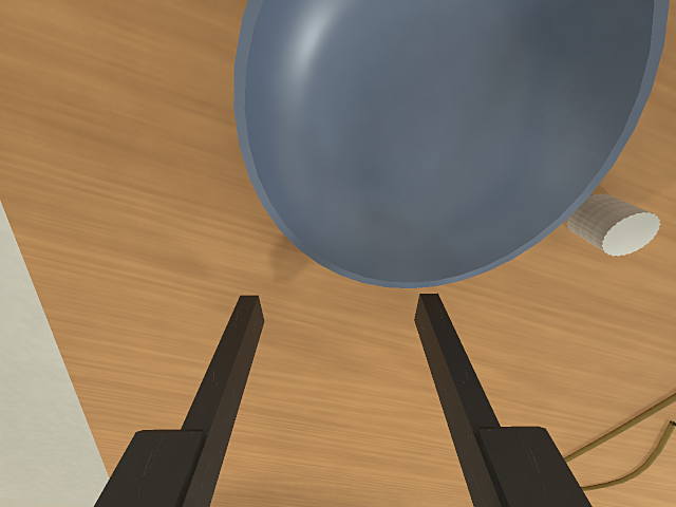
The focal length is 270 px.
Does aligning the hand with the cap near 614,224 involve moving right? yes
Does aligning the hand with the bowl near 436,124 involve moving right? yes
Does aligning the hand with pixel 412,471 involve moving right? yes
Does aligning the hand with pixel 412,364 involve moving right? yes
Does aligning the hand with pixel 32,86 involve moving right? no
